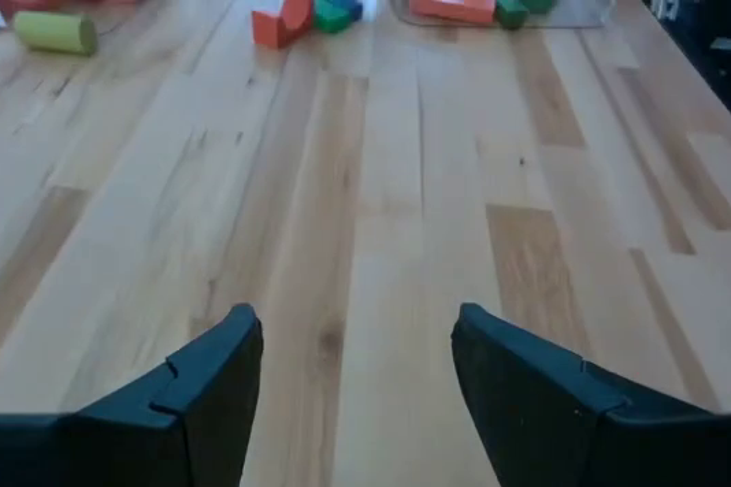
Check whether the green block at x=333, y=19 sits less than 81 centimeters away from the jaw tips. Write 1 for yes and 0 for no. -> 1
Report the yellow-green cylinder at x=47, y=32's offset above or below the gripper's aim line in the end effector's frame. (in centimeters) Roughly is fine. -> up by 10 centimeters
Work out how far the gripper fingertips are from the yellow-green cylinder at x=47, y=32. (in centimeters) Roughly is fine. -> 43 centimeters
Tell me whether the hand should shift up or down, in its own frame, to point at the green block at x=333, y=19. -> up
